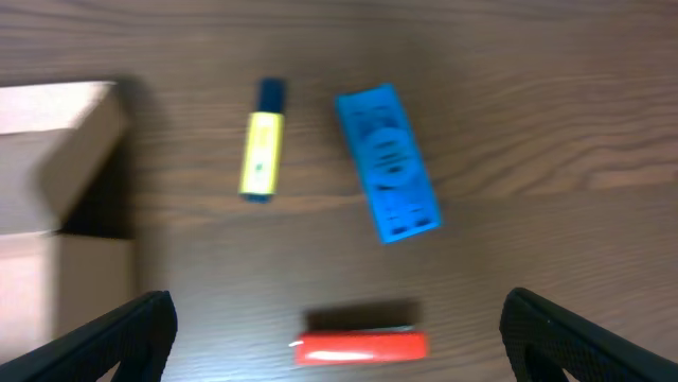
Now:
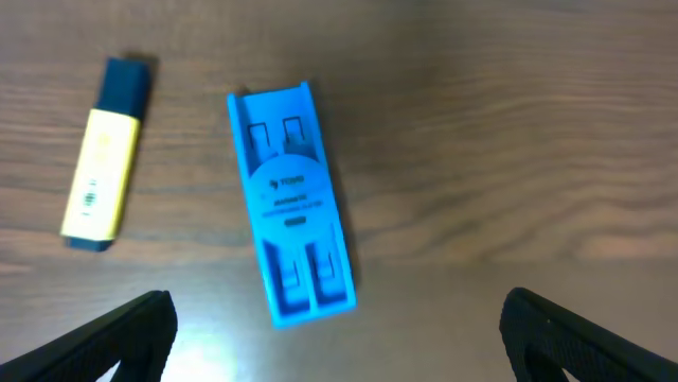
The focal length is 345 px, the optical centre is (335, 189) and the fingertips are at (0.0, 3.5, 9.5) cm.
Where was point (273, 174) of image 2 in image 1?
[376, 141]
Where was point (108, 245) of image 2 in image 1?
[270, 199]
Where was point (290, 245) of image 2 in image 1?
[393, 186]
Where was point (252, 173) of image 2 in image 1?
[360, 142]
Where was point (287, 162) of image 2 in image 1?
[383, 133]
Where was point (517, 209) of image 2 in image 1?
[538, 157]
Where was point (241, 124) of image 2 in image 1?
[348, 113]
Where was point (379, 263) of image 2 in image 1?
[449, 201]
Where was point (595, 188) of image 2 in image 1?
[594, 138]
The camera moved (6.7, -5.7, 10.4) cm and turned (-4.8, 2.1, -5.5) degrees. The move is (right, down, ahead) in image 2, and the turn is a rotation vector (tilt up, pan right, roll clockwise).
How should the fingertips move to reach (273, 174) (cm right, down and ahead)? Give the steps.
Match in image 1: (376, 141)
Lens distortion: small
With the camera's turn undone = (376, 141) rotated by (4.8, -2.1, 5.5) degrees = (370, 115)
Shift in x = 370 - 273 = 97 px
Pixels from centre = 370 - 335 = 35 px
Depth = (focal length × move right - pixels from centre × move ahead) / shift = (345 × 6.7 - 35 × 10.4) / 97 = (2311.5 - 364) / 97 = 1947.5 / 97 = 20.1 cm
Right of the camera = (x - centre x) × depth / focal length = (273 - 335) × 20.1 / 345 = -3.6 cm
Down from the camera = (y - centre y) × depth / focal length = (174 - 189) × 20.1 / 345 = -0.9 cm
From the fingertips = (right, down, depth) - fingertips = (-3.6, -0.9, 20.1) - (0.0, 3.5, 9.5) = (-3.6, -4.4, 10.6) cm
Between the fingers? no
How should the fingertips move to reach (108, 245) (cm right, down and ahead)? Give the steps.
Match in image 1: (270, 199)
Lens distortion: small
With the camera's turn undone = (270, 199) rotated by (4.8, -2.1, 5.5) degrees = (257, 163)
Shift in x = 257 - 108 = 149 px
Pixels from centre = 257 - 335 = -78 px
Depth = (focal length × move right - pixels from centre × move ahead) / shift = (345 × 6.7 - (-78) × 10.4) / 149 = (2311.5 - (-811.2)) / 149 = 3122.7 / 149 = 21.0 cm
Right of the camera = (x - centre x) × depth / focal length = (108 - 335) × 21.0 / 345 = -13.8 cm
Down from the camera = (y - centre y) × depth / focal length = (245 - 189) × 21.0 / 345 = 3.4 cm
From the fingertips = (right, down, depth) - fingertips = (-13.8, 3.4, 21.0) - (0.0, 3.5, 9.5) = (-13.8, -0.1, 11.5) cm
Between the fingers? no
